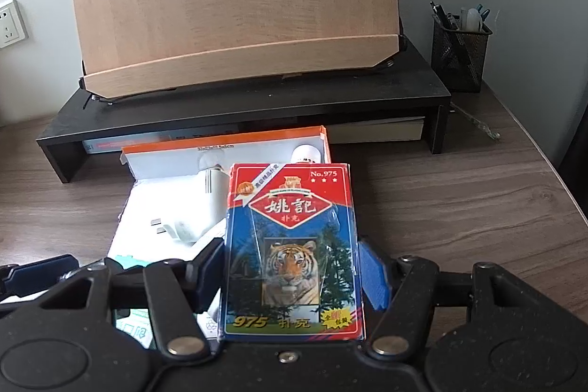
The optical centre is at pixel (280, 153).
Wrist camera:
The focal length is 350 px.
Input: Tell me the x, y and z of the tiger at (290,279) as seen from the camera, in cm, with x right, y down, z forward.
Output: (0.1, 4.3, 12.3)
